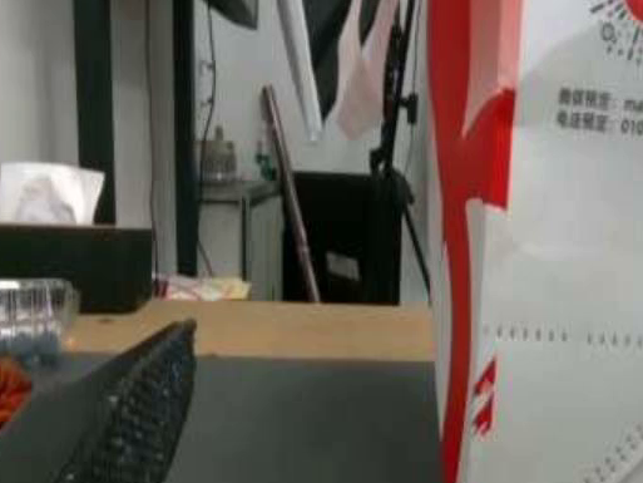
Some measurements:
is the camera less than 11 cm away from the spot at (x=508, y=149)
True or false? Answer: false
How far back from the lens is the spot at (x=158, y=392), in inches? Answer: It's about 4.2 in away.
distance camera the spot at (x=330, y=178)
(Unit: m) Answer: 2.716 m from the camera.
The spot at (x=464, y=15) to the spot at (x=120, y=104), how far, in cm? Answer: approx 97.7 cm
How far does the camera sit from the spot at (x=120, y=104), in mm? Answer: That's 1127 mm.
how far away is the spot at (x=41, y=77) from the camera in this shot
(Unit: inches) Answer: It's roughly 38.6 in from the lens.
